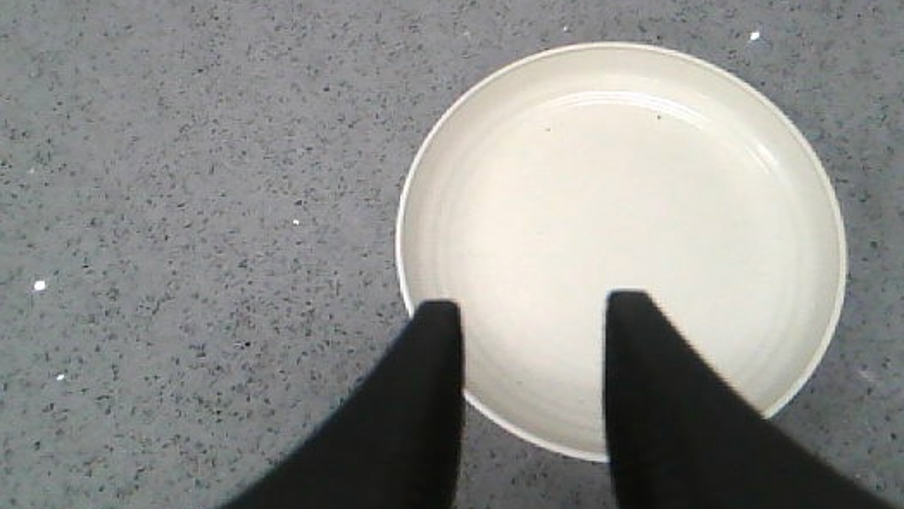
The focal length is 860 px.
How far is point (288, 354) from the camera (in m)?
0.377
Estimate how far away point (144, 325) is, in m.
0.385
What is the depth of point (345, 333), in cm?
38.1
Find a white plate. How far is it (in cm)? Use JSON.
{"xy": [602, 166], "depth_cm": 40.7}
